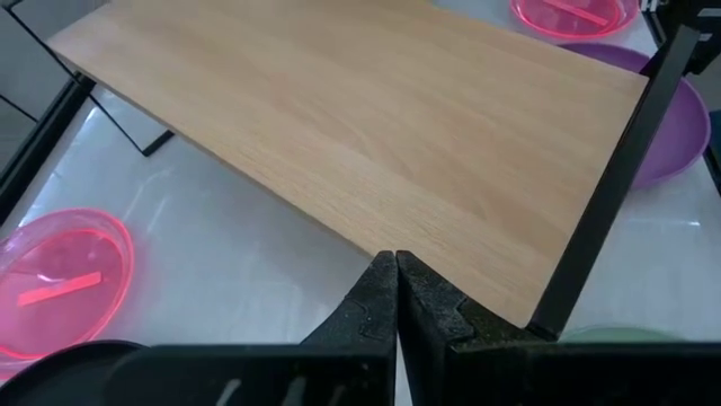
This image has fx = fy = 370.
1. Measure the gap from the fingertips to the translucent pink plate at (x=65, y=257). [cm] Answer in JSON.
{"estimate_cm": 40.3}
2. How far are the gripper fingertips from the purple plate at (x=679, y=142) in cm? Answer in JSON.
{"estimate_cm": 40.4}
